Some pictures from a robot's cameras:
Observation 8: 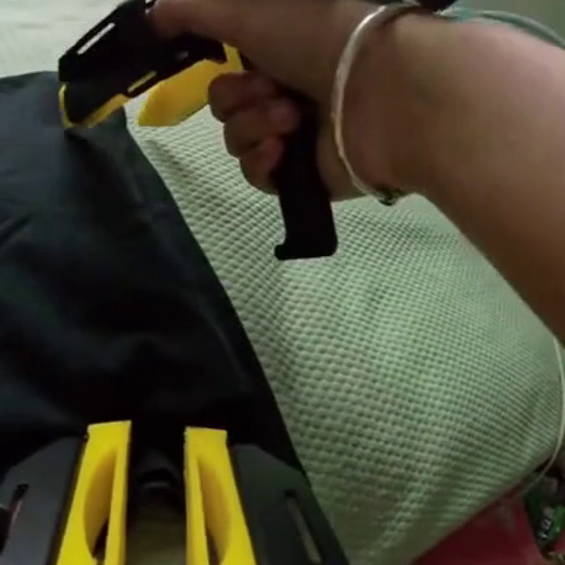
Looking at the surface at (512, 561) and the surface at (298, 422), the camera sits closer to the surface at (298, 422).
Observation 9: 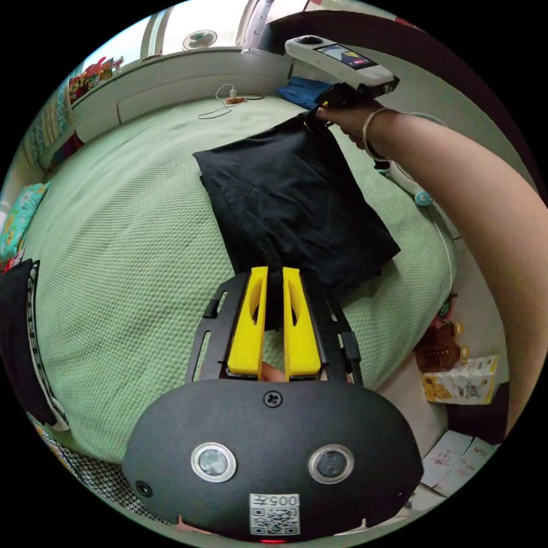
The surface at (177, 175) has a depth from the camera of 269 millimetres.
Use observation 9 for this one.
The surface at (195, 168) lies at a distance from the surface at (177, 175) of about 45 millimetres.
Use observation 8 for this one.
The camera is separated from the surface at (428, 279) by 417 millimetres.
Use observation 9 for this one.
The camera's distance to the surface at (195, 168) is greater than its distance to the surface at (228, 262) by 72 millimetres.
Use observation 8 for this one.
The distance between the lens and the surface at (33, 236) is 204 millimetres.
